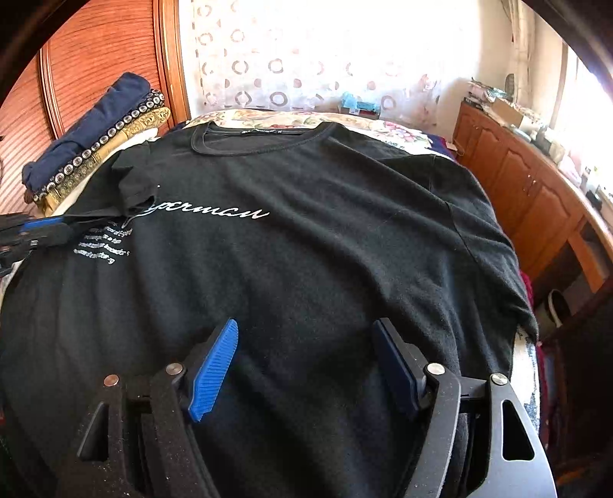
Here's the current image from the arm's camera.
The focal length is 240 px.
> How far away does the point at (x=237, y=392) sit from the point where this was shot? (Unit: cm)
10.9 centimeters.
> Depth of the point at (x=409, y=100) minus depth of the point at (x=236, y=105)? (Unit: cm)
-26.3 centimeters.
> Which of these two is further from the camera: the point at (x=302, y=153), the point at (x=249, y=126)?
The point at (x=249, y=126).
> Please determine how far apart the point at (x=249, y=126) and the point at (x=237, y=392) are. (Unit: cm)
118.6 centimeters.
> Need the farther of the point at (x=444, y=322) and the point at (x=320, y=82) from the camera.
The point at (x=320, y=82).
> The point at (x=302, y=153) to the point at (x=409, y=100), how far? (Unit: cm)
175.9 centimeters.
